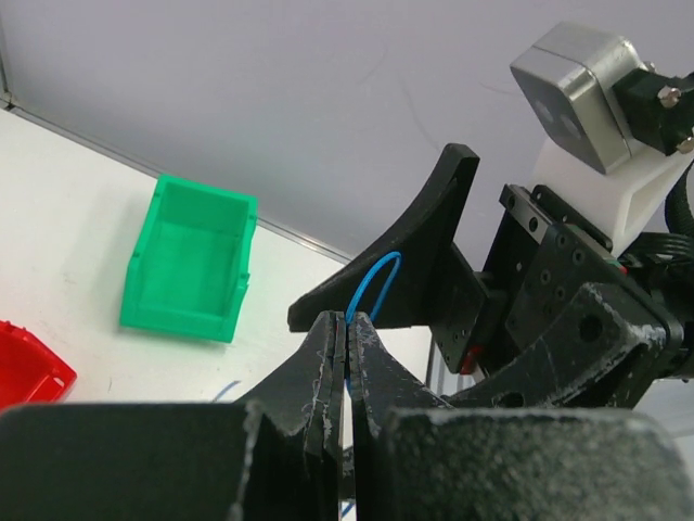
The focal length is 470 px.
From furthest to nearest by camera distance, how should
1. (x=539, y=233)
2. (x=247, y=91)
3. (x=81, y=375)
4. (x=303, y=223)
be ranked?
1. (x=303, y=223)
2. (x=247, y=91)
3. (x=81, y=375)
4. (x=539, y=233)

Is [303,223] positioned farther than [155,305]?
Yes

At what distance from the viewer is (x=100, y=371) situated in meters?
0.488

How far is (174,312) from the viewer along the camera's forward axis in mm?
507

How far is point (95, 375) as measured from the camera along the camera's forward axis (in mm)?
485

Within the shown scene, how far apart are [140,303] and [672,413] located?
0.523 m

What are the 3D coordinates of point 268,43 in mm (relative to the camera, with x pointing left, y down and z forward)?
(92, -252, 550)

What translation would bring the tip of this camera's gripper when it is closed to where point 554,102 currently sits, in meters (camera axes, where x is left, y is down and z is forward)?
(-0.066, -0.070, 0.001)

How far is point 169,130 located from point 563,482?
731mm

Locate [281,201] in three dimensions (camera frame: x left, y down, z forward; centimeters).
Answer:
(10.1, -9.0, 72.5)

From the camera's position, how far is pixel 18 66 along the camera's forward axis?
666mm

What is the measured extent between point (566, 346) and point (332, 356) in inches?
2.88

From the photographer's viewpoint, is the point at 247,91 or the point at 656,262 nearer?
the point at 656,262

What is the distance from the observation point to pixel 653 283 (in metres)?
0.186

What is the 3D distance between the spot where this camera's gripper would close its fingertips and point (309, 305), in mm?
91

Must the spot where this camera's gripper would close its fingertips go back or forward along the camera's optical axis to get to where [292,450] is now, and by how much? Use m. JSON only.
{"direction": "back", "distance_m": 0.105}

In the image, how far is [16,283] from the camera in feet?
1.670

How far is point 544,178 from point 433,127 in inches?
16.06

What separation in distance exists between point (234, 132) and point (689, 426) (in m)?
0.609

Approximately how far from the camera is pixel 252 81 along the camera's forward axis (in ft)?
1.941

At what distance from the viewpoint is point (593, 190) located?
0.535 feet

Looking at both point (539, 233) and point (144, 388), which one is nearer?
point (539, 233)

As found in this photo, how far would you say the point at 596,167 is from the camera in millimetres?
155

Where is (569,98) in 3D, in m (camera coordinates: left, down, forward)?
(-0.066, -0.048, 0.138)

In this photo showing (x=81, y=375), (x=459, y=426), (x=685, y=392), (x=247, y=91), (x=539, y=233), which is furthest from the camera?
(x=247, y=91)

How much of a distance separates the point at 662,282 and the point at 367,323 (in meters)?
0.135

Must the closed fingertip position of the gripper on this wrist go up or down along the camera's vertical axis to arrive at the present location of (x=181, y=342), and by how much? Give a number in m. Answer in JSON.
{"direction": "down", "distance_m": 0.073}
